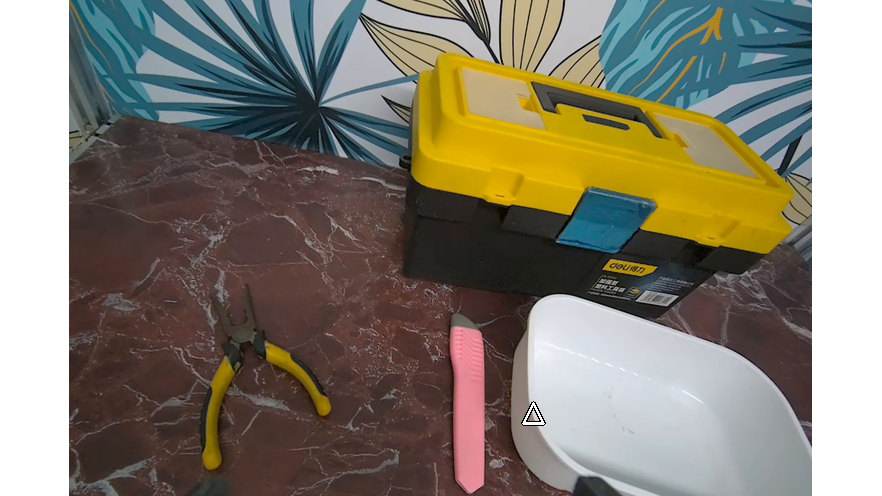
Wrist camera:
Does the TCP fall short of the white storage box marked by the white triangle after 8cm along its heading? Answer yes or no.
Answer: Yes.
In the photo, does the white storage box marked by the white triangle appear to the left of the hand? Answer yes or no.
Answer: No.
